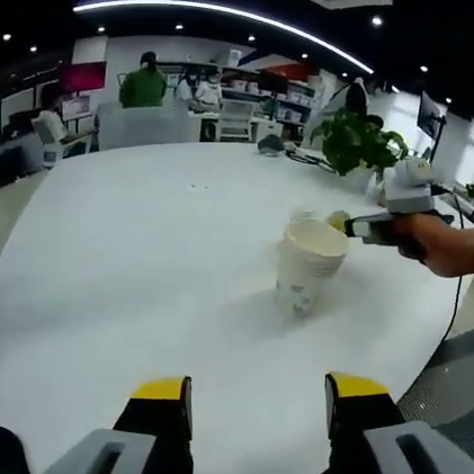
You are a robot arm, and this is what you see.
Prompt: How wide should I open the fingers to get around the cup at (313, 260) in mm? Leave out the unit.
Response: 61

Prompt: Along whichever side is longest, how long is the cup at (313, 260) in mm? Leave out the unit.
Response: 122

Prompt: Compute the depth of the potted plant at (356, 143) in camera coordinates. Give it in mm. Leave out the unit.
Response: 671

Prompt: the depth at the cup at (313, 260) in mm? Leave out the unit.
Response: 242

